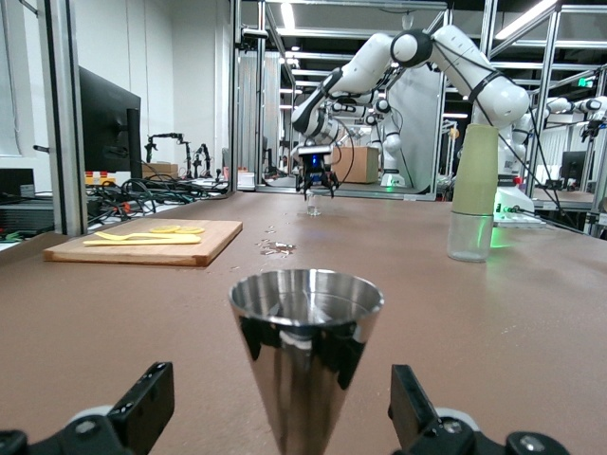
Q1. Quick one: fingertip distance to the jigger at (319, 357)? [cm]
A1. 7.3

